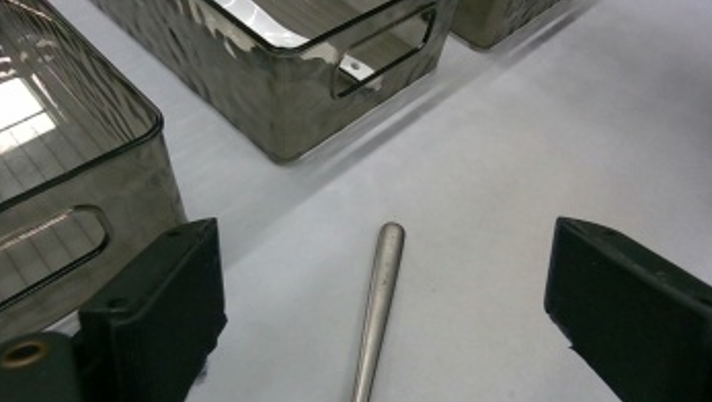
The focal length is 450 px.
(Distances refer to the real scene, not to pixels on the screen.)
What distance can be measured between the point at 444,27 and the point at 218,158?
0.532ft

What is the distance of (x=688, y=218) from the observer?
26.7 cm

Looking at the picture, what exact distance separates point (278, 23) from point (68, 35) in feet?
0.539

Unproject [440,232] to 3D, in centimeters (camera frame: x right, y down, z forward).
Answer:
(4.5, 1.7, 23.8)

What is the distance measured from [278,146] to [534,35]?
245 mm

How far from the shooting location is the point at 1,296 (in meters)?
0.185

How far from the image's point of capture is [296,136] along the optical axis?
0.238 m

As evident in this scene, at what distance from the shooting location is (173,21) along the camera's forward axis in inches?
9.58

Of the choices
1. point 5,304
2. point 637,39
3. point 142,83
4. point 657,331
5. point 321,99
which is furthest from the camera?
point 637,39

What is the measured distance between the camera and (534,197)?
0.858ft

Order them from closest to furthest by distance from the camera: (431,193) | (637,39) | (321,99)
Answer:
1. (321,99)
2. (431,193)
3. (637,39)

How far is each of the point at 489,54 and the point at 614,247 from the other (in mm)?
289

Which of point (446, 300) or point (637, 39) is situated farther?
point (637, 39)

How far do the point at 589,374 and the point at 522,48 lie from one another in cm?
24.8

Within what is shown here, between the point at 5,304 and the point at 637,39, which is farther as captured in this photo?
the point at 637,39

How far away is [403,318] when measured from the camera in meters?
0.207

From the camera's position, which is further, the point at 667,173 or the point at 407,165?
the point at 667,173

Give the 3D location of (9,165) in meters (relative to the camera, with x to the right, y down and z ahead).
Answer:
(-0.178, -0.018, 0.225)

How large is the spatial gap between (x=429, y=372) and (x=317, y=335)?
0.052 m

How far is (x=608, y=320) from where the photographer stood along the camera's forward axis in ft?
0.261

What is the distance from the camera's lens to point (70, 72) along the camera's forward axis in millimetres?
225

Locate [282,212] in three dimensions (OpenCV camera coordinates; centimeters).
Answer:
(-3.9, 0.6, 23.3)

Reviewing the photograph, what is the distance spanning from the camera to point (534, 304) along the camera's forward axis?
22.0 cm
